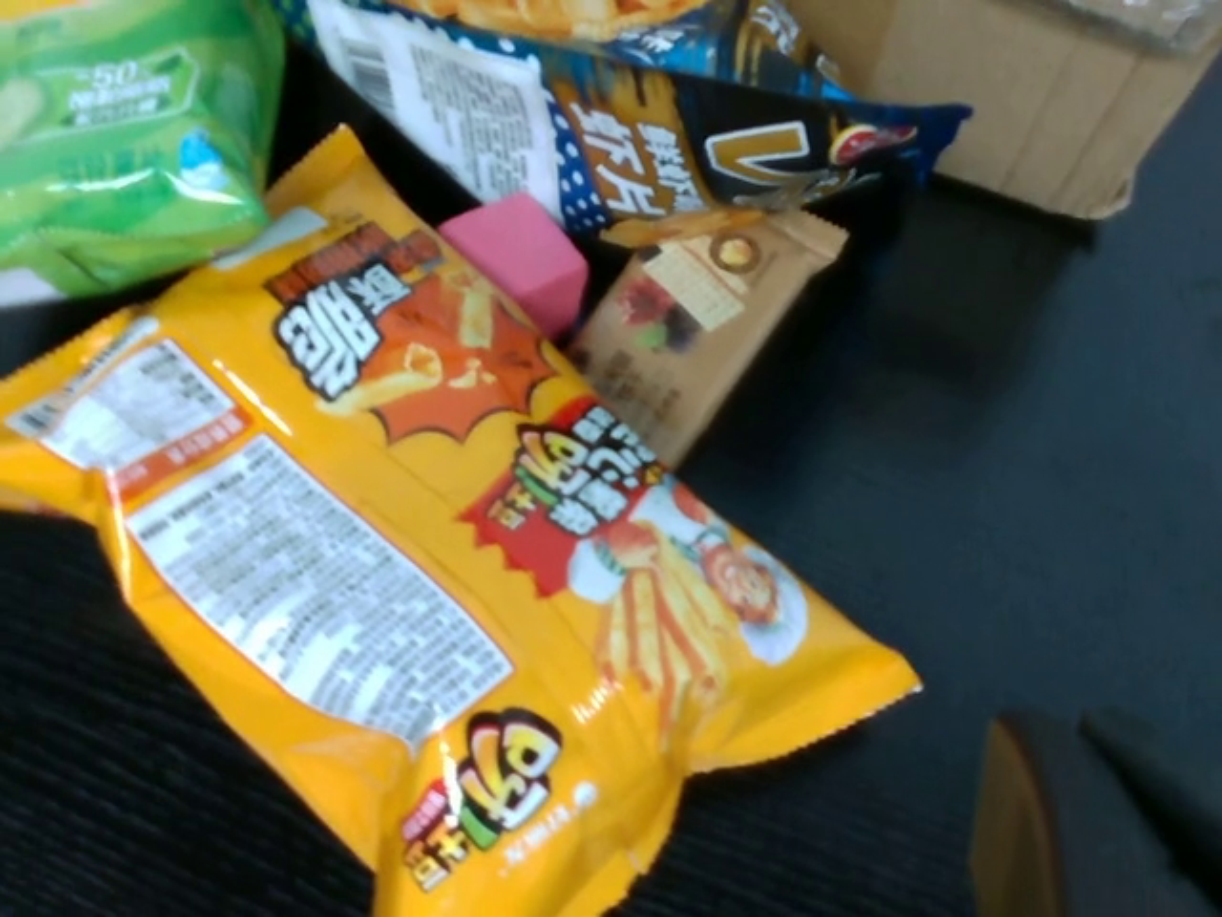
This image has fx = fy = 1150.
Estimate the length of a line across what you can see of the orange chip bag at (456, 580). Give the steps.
Real size ≈ 20.5 cm
Edges: (189, 278), (671, 823)
Size in pixels = sqrt((671 - 189)^2 + (823 - 278)^2) = 728 px
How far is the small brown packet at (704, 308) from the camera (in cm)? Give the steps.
Real size ≈ 5.4 cm
Edges: (636, 256), (759, 351)
Size in pixels = sqrt((759 - 636)^2 + (351 - 256)^2) = 155 px
Depth = focal length * real size / size in pixels = 1150 * 5.4 / 155 = 40.1 cm
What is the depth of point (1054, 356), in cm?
41.4
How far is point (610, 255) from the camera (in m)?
0.41
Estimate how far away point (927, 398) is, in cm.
40.3
